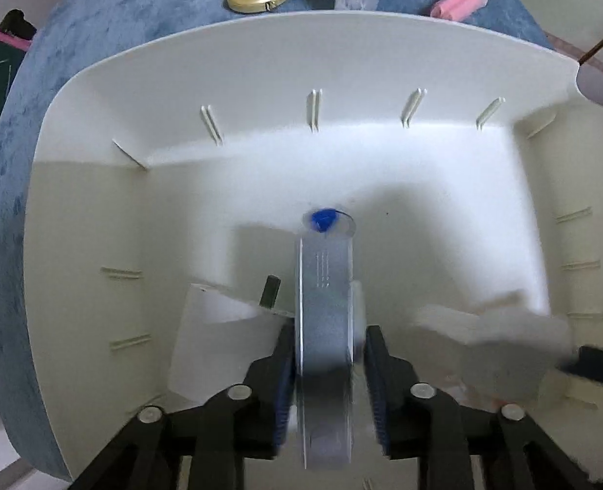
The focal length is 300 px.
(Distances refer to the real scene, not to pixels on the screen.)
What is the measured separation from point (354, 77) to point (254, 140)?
71mm

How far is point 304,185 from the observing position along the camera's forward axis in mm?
170

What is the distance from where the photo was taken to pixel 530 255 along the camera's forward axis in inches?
6.46

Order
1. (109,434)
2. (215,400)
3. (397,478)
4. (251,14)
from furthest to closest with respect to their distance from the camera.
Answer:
(251,14) → (397,478) → (109,434) → (215,400)

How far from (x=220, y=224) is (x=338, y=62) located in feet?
0.350

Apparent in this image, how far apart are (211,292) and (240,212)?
54 mm

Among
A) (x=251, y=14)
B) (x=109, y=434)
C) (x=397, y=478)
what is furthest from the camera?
(x=251, y=14)

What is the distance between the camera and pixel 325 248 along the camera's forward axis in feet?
0.358

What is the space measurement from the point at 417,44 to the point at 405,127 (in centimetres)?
7.1

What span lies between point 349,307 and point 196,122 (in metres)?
0.128

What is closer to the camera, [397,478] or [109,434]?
[109,434]

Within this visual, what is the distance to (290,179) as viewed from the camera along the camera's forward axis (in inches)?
6.72

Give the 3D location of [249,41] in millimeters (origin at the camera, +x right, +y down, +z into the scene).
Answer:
(-23, -84, 102)

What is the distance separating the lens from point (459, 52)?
109 millimetres

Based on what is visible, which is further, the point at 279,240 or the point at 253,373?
the point at 279,240

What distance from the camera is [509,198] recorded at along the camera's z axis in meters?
0.170

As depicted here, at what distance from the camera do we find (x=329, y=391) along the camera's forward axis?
9.9 centimetres

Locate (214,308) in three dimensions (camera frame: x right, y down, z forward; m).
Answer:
(-0.040, 0.029, 0.132)

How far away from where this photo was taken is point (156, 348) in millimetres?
156

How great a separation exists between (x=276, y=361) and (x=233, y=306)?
0.146ft

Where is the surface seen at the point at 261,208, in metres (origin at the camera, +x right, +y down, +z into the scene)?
(-0.023, -0.020, 0.168)

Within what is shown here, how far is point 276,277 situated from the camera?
163 millimetres

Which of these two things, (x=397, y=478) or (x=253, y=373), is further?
(x=397, y=478)
